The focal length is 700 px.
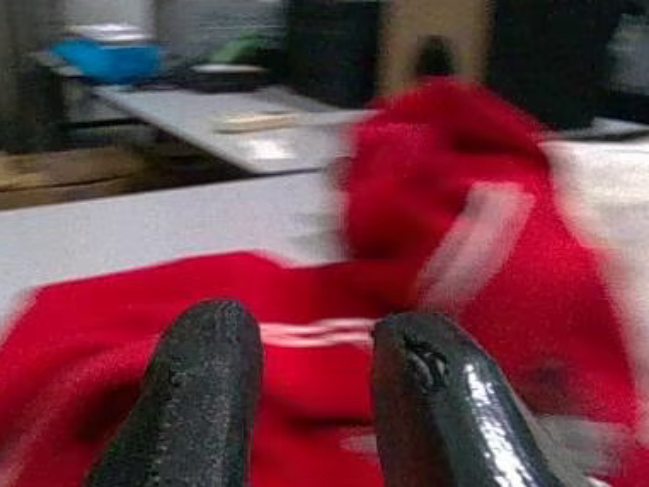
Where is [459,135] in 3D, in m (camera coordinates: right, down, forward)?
(0.058, -0.046, 0.311)

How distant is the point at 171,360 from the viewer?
7.5cm

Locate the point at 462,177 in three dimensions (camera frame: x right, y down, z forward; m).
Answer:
(0.055, -0.026, 0.287)

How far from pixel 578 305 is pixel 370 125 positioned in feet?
0.407

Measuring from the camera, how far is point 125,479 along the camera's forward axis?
0.061m

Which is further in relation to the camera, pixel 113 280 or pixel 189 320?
pixel 113 280

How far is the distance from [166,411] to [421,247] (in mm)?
193

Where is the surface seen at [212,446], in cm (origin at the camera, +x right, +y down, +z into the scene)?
(-1.0, 1.9, 6.3)

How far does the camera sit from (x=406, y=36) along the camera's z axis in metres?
1.062

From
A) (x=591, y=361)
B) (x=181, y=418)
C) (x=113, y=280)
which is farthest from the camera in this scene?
(x=113, y=280)

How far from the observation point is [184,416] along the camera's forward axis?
6.6 centimetres

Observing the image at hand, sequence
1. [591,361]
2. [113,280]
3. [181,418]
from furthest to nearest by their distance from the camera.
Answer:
[113,280], [591,361], [181,418]

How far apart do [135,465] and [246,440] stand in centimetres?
1.2

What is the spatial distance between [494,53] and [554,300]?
2.547 feet

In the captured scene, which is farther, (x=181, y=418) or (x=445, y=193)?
(x=445, y=193)

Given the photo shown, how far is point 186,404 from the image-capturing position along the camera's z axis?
0.067 meters

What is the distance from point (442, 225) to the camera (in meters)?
0.256

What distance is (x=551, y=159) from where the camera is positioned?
308 millimetres

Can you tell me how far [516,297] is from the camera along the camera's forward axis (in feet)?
0.745

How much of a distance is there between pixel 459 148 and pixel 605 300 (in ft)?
0.326

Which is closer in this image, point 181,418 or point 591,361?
point 181,418

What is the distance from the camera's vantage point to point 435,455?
2.72 inches

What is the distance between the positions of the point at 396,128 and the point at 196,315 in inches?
8.81
